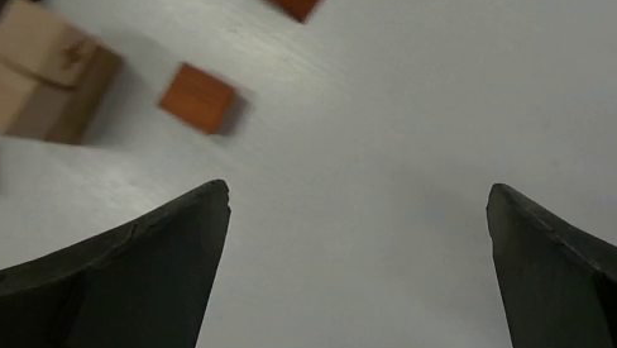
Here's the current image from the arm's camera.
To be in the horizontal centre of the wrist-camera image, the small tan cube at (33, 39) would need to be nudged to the right.
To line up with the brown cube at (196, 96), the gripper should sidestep left.
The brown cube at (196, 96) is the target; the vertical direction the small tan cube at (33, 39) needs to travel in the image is down.
